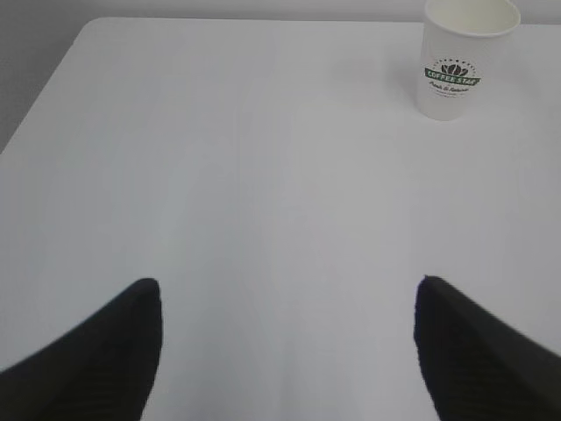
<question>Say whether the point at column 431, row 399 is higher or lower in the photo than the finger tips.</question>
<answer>The point at column 431, row 399 is lower in the photo.</answer>
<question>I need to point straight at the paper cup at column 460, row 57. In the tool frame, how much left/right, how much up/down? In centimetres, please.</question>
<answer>Move the gripper 17.5 cm right and 4.6 cm up.</answer>
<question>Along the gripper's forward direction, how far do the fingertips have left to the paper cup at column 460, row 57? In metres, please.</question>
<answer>0.357 m ahead.</answer>
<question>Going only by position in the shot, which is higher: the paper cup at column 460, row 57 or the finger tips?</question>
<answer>In the shot, the paper cup at column 460, row 57 appears higher than the finger tips.</answer>
